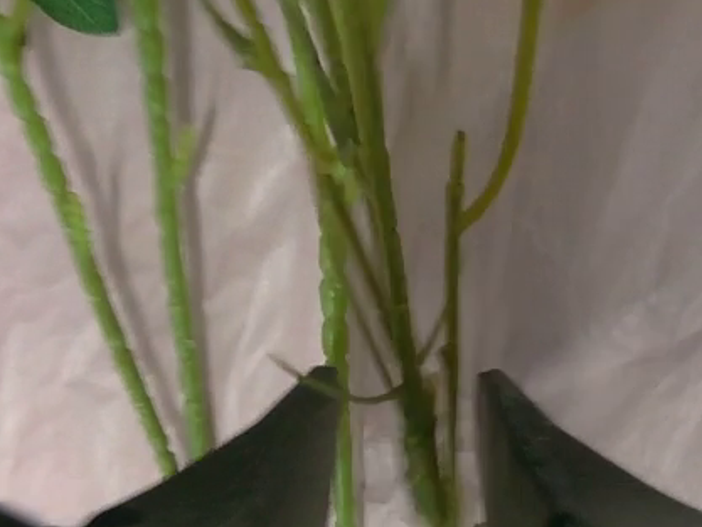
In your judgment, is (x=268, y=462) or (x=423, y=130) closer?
(x=268, y=462)

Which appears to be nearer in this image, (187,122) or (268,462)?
(268,462)

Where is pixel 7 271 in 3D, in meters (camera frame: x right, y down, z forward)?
(-0.092, 0.003, 0.204)

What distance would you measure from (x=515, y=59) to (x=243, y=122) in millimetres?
63

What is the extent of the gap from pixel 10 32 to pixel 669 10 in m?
0.144

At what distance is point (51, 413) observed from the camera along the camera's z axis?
206 millimetres

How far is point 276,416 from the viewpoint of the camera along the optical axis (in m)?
0.114

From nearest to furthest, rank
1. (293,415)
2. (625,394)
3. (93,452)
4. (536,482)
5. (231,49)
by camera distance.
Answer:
(536,482), (293,415), (625,394), (231,49), (93,452)

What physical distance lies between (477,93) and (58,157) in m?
0.108

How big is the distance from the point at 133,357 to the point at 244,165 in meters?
0.057

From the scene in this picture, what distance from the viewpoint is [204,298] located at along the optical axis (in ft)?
0.591

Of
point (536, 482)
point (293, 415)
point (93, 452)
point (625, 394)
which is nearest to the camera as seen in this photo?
point (536, 482)

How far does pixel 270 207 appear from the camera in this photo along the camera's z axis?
0.169m

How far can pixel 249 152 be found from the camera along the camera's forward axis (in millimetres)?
169

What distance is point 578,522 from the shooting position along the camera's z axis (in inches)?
2.72

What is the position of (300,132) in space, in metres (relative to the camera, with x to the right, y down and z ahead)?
(-0.010, -0.027, 0.152)

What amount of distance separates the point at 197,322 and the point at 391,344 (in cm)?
5.2

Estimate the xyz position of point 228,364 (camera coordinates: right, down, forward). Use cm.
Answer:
(-3.0, 2.5, 18.0)

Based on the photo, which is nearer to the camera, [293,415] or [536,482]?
[536,482]

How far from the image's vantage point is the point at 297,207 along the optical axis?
0.166 m

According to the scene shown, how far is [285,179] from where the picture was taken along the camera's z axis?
0.167 metres

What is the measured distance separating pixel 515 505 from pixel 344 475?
0.081m

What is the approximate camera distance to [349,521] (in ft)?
0.556
